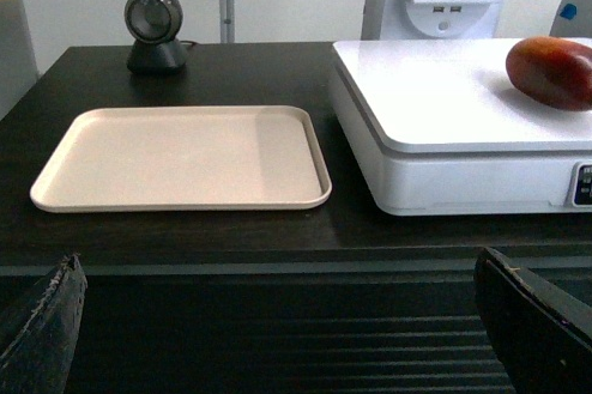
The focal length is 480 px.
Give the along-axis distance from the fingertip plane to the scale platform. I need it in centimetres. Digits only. 26.6
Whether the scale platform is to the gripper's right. Yes
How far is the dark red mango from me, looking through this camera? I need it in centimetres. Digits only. 41.4
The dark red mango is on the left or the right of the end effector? right
